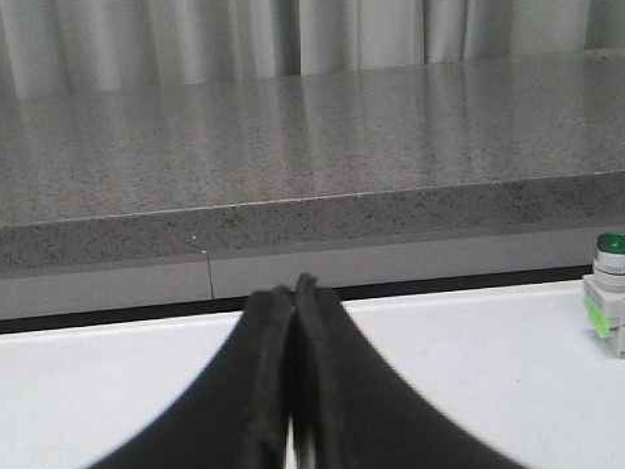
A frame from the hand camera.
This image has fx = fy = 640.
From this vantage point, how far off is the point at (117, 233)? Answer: 0.51 m
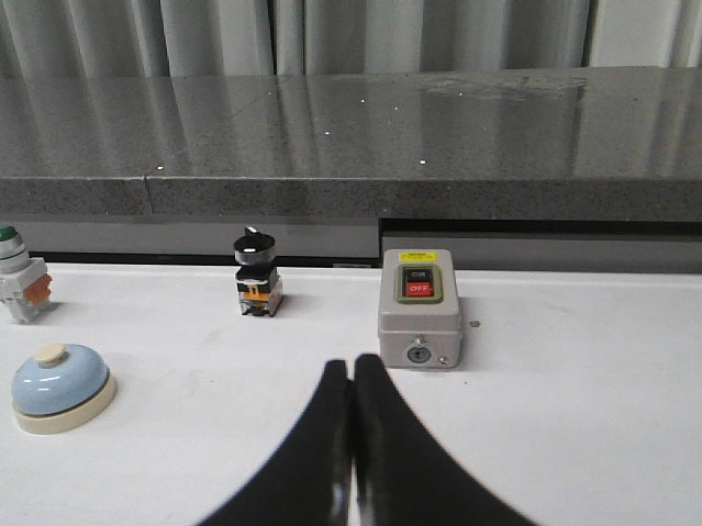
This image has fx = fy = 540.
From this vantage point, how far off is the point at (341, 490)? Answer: 0.07 m
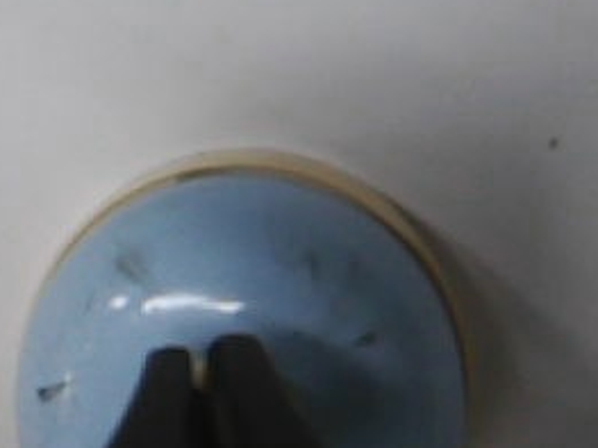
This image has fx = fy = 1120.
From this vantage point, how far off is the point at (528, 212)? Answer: 0.17 m
